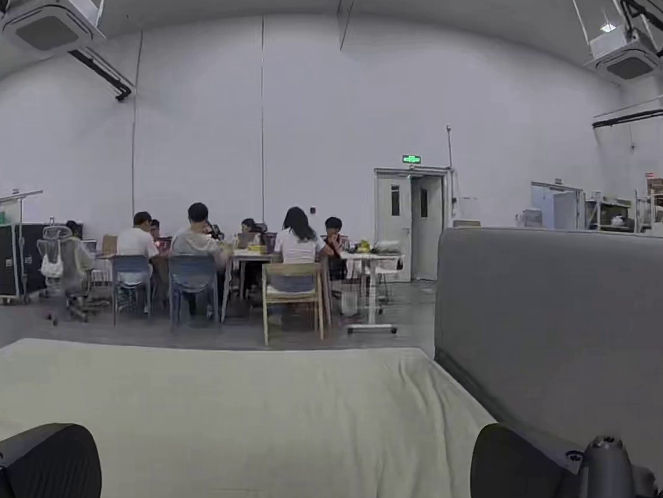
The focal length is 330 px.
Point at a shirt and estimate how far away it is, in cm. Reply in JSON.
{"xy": [294, 251], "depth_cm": 296.9}
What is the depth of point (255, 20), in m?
5.425
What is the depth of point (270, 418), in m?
0.851
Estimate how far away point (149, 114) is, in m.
5.722
